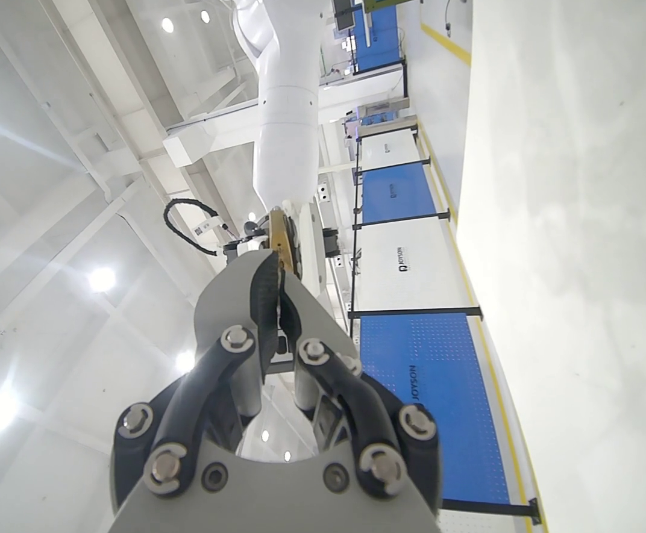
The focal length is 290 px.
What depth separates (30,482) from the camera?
218.5 centimetres

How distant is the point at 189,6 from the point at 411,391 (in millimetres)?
5759

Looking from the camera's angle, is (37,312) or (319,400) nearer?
(319,400)

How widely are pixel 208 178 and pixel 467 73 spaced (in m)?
4.27

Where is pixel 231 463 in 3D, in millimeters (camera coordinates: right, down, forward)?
(-20, 44, 60)

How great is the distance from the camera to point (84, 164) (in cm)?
295.6

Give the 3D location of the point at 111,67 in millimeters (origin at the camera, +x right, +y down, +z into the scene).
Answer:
(-2388, -2293, 2911)

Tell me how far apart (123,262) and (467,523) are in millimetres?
4144

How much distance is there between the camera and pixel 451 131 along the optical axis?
128.69 inches

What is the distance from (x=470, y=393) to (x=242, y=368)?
2.52 meters

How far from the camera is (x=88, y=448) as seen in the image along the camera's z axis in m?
2.80

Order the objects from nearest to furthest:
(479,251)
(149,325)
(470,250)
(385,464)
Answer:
(385,464) < (479,251) < (470,250) < (149,325)

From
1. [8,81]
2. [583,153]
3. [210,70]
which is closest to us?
[583,153]

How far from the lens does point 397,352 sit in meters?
2.49

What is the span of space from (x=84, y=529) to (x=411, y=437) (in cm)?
477.7

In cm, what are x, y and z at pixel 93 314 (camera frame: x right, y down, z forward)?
(-268.1, 56.2, 298.2)

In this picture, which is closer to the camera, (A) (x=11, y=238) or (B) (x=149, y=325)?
(A) (x=11, y=238)

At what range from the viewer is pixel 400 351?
2494mm

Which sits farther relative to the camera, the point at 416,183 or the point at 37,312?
the point at 416,183

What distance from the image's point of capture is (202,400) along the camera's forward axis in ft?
0.23

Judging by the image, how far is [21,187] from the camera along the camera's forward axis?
2386 mm

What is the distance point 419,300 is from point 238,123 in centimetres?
372.0

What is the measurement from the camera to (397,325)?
8.780 feet
